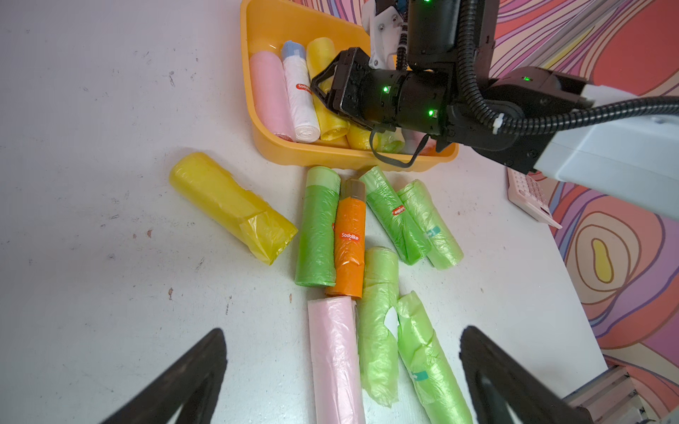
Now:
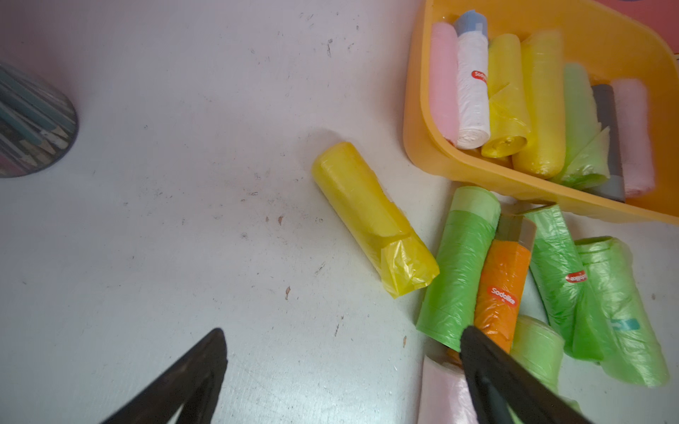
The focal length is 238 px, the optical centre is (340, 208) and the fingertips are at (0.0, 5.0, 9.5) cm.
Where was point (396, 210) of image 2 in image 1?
[253, 195]
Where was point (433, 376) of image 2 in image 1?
[312, 310]
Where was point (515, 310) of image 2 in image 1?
[361, 244]
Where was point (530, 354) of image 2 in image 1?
[375, 269]
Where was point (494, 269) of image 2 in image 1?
[341, 220]
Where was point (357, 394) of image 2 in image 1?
[257, 354]
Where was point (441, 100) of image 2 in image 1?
[274, 108]
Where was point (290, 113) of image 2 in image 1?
[141, 139]
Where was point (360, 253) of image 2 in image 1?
[236, 240]
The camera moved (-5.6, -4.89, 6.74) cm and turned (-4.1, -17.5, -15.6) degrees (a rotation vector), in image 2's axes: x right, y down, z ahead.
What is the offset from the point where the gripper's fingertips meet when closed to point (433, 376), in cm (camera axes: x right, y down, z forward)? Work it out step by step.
Same point in image 1: (312, 310)
Lens distortion: small
With the camera's turn undone = (312, 310) rotated by (4.1, 17.5, 15.6) degrees = (361, 289)
Parallax in y = 289 - 376 = -87 px
Pixels from centre = 289 - 208 = 81 px
Depth = (focal length · move down - pixels from centre · move ahead) / parallax = (238 · (-4.89) - 81 · 6.74) / (-87) = (-1163.82 - 545.94) / (-87) = -1709.76 / (-87) = 19.7 cm
Right of the camera ≈ 7.8 cm
Down from the camera ≈ 13.1 cm
From the fingertips = (right, down, depth) - fingertips = (7.8, 13.1, 19.7) - (0.0, 5.0, 9.5) = (7.8, 8.1, 10.2) cm
Between the fingers? no
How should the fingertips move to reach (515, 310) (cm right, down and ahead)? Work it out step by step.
Same point in image 1: (361, 244)
Lens distortion: small
With the camera's turn undone = (361, 244) rotated by (4.1, 17.5, 15.6) degrees = (428, 244)
Parallax in x = 428 - 515 = -87 px
Pixels from centre = 428 - 340 = 88 px
Depth = (focal length · move right - pixels from centre · move ahead) / parallax = (238 · (-5.6) - 88 · 6.74) / (-87) = (-1332.8 - 593.12) / (-87) = -1925.92 / (-87) = 22.1 cm
Right of the camera ≈ 16.4 cm
Down from the camera ≈ 9.0 cm
From the fingertips = (right, down, depth) - fingertips = (16.4, 9.0, 22.1) - (0.0, 5.0, 9.5) = (16.4, 4.0, 12.6) cm
Between the fingers? no
